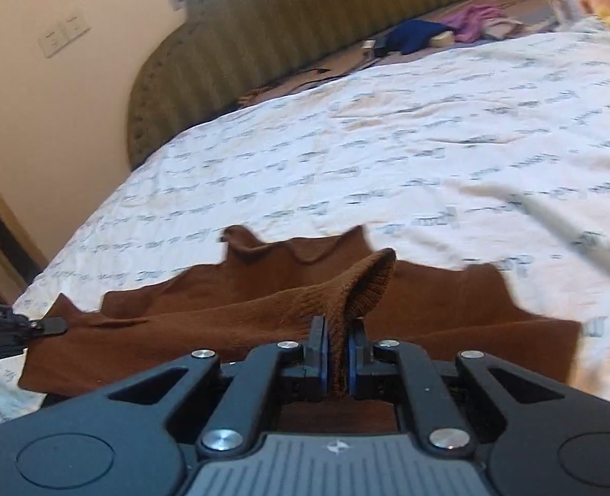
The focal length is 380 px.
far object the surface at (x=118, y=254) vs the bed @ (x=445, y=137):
The surface at (x=118, y=254).
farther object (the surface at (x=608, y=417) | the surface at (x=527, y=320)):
The surface at (x=527, y=320).
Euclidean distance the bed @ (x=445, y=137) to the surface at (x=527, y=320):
29.9 cm.
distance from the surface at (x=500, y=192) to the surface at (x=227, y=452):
31.4 cm.
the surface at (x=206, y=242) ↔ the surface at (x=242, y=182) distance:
13.2 cm.
